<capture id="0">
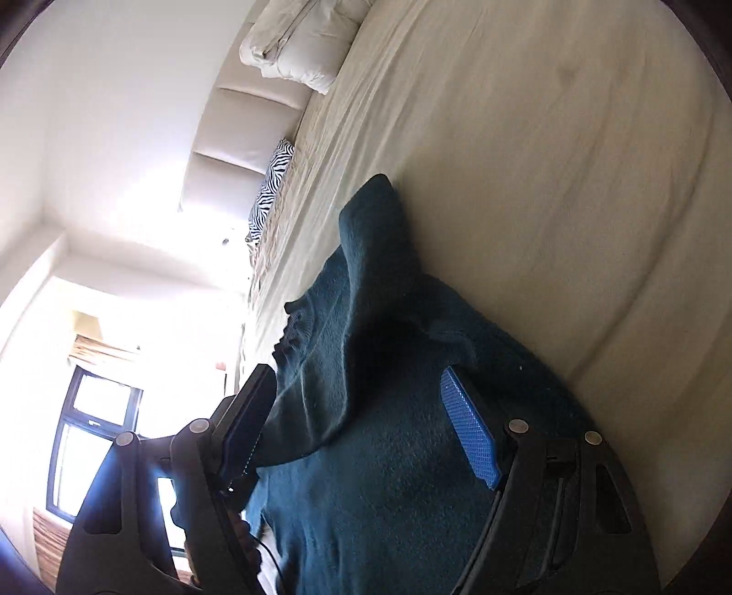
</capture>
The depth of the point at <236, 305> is 247 cm.
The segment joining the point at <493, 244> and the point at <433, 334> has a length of 6 cm.
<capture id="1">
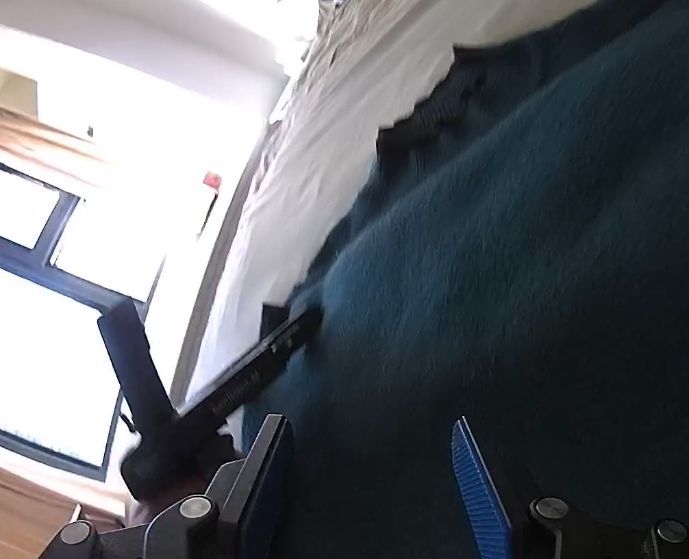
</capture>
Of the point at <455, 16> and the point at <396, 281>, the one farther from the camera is the point at <455, 16>.
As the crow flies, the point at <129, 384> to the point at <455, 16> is 44 cm.
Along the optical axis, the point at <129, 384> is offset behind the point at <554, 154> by 12 cm.
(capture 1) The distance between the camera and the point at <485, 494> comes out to 8 cm.
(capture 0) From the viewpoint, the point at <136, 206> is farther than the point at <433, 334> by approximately 154 cm.
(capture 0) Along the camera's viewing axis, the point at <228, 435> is 7 cm out.
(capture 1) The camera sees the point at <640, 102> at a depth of 12 cm.
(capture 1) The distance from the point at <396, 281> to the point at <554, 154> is 11 cm.
